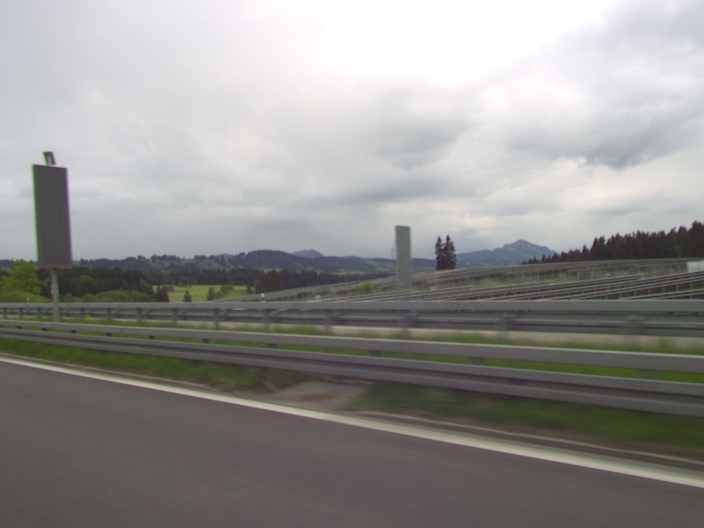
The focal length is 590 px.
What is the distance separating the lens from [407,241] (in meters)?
33.5

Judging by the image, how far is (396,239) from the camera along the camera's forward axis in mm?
32955

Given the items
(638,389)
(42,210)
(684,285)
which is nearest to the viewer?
(638,389)

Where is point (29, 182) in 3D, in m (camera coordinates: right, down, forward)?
(-10.06, -2.46, 18.56)

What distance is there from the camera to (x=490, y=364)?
26.0 ft

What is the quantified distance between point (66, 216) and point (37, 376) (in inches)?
337

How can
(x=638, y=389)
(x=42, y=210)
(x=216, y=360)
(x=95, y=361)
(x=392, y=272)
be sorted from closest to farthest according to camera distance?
(x=638, y=389) → (x=216, y=360) → (x=95, y=361) → (x=42, y=210) → (x=392, y=272)

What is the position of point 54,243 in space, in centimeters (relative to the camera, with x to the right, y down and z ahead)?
(-962, -63, 1916)

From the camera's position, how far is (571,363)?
23.1ft

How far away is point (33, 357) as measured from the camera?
607 inches

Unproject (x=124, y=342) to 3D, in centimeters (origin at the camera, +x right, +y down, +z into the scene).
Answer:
(-495, 166, 1279)

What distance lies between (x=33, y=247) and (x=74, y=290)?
56155 millimetres

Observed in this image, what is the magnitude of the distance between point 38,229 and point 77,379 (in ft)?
29.1

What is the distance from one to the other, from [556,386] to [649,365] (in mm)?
925

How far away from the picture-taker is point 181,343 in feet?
37.2

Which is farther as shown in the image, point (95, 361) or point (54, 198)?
point (54, 198)

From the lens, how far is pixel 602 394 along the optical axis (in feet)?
19.6

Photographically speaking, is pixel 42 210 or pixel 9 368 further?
pixel 42 210

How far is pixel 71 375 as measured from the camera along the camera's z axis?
12.5 m

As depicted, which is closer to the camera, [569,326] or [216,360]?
[569,326]

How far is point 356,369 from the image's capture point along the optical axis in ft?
27.2

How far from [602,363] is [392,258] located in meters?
26.8

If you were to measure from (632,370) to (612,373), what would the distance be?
0.41 meters
